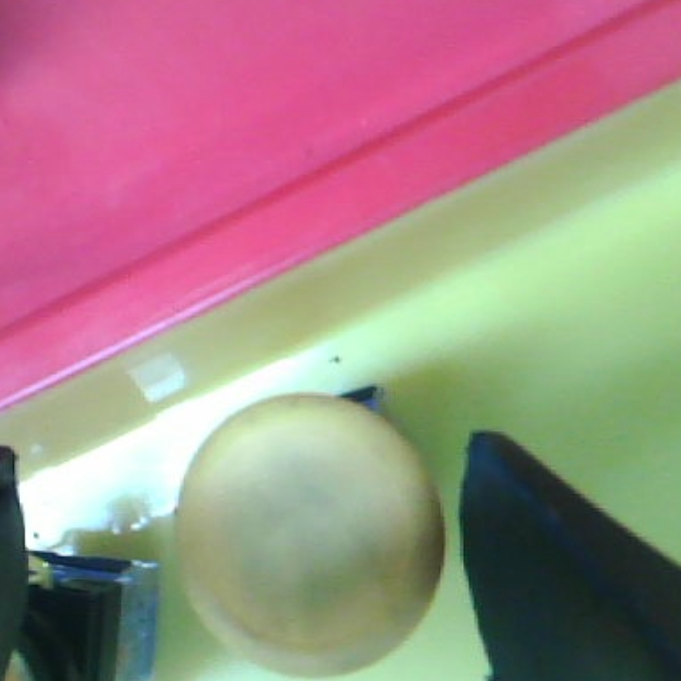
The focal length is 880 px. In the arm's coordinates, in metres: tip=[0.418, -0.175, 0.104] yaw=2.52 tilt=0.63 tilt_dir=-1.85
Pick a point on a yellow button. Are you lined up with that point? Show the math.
Yellow button: at (309, 532)
Going straight down, the gripper lands at: (270, 507)
Gap right in the image ≈ 0.005 m
Gap up in the image ≈ -0.003 m
Image right, in the arm's axes = (cos(yaw), sin(yaw)) = (cos(2.52), sin(2.52)) = (-0.813, 0.582)
Image up, in the arm's axes = (-sin(yaw), cos(yaw)) = (-0.582, -0.813)
Move = gap right * image right + gap up * image up = 0.005 * (-0.813, 0.582) + (-0.003) * (-0.582, -0.813) = (-0.002, 0.005) m
Goal = tip + move = (0.418, -0.175) + (-0.002, 0.005) = (0.416, -0.170) m
Length of the move = sqrt((-0.002)^2 + 0.005^2) = 0.005 m
Lined up (within 0.02 m)? 0.005 < 0.02, so yes
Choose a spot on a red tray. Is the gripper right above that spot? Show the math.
Red tray: at (209, 95)
Going straight down, the gripper lands at: (270, 507)
Gap right in the image ≈ -0.028 m
Gap up in the image ≈ 0.094 m
Image right, in the arm's axes = (cos(yaw), sin(yaw)) = (cos(2.52), sin(2.52)) = (-0.813, 0.582)
Image up, in the arm's axes = (-sin(yaw), cos(yaw)) = (-0.582, -0.813)
Move = gap right * image right + gap up * image up = -0.028 * (-0.813, 0.582) + 0.094 * (-0.582, -0.813) = (-0.032, -0.093) m
Goal = tip + move = (0.418, -0.175) + (-0.032, -0.093) = (0.386, -0.268) m
Length of the move = sqrt((-0.032)^2 + (-0.093)^2) = 0.098 m
Lined up (within 0.02 m)? 0.098 >= 0.02, so no
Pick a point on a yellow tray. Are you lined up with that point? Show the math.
Yellow tray: at (635, 309)
Going straight down, the gripper lands at: (270, 507)
Gap right in the image ≈ 0.063 m
Gap up in the image ≈ 0.038 m
Image right, in the arm's axes = (cos(yaw), sin(yaw)) = (cos(2.52), sin(2.52)) = (-0.813, 0.582)
Image up, in the arm's axes = (-sin(yaw), cos(yaw)) = (-0.582, -0.813)
Move = gap right * image right + gap up * image up = 0.063 * (-0.813, 0.582) + 0.038 * (-0.582, -0.813) = (-0.073, 0.006) m
Goal = tip + move = (0.418, -0.175) + (-0.073, 0.006) = (0.345, -0.169) m
Length of the move = sqrt((-0.073)^2 + 0.006^2) = 0.073 m
Lined up (within 0.02 m)? 0.073 >= 0.02, so no
